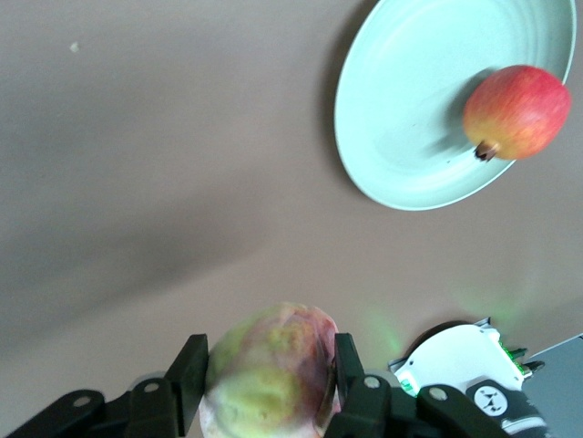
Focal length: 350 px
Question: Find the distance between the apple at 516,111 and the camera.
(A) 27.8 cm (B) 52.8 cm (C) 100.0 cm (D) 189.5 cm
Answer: (A)

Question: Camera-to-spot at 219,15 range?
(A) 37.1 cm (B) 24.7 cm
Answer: (B)

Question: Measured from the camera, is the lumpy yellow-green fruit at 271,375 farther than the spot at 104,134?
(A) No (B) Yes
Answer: (A)

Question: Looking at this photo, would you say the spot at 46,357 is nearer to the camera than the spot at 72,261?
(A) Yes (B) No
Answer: (B)

